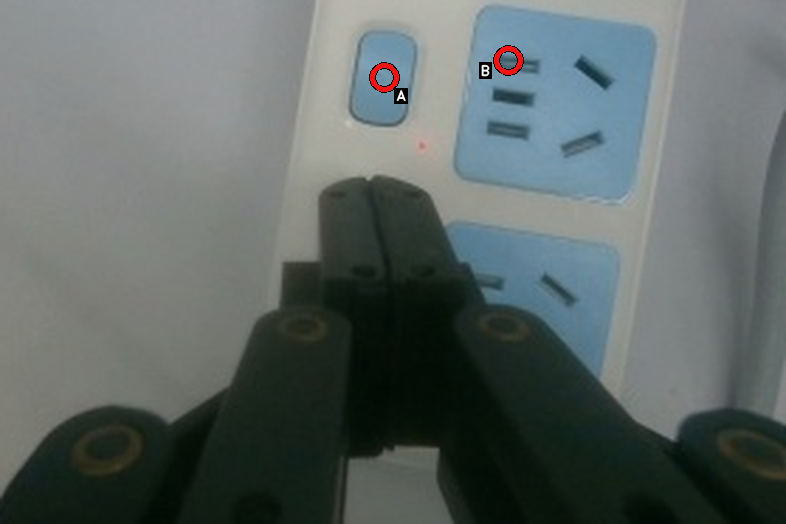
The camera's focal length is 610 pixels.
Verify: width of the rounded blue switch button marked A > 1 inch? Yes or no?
no
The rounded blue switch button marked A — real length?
0.7 inches
